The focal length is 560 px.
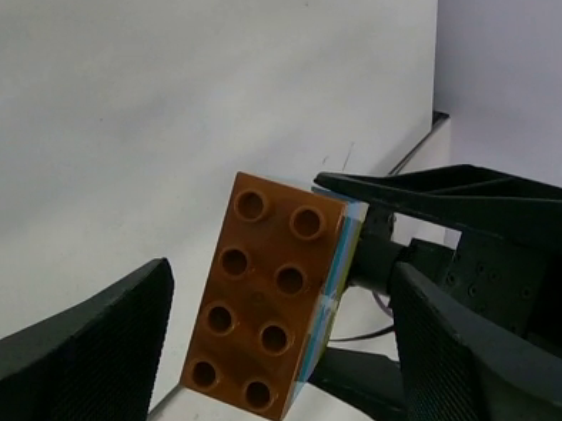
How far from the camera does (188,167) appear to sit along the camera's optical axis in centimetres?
40.5

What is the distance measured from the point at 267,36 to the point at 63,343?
38.0 centimetres

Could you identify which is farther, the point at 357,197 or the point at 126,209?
the point at 126,209

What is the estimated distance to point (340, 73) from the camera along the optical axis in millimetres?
540

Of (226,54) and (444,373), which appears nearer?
(444,373)

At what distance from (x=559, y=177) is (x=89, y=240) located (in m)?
0.64

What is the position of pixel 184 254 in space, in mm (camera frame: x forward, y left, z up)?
(429, 73, -33)

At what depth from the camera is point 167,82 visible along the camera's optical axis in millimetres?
366

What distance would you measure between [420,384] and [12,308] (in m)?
0.28

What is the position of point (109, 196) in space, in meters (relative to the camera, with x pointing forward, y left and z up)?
(0.354, 0.108, 0.009)

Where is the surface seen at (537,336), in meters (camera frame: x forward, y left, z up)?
(0.196, -0.092, -0.045)

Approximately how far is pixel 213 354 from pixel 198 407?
1.200ft

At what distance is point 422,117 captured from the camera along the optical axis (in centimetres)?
74.9

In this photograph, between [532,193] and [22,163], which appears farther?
[22,163]

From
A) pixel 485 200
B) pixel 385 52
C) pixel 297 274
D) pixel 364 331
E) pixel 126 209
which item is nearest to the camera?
pixel 297 274

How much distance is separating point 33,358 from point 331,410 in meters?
0.74

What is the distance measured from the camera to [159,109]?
367 millimetres

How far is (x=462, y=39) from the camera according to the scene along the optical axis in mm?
721

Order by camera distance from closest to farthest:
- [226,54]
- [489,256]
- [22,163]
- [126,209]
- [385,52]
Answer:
[489,256]
[22,163]
[126,209]
[226,54]
[385,52]

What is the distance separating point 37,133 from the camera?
303mm

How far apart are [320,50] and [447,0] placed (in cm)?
29.9

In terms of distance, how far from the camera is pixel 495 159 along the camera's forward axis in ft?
2.60

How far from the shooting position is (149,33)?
1.126 feet
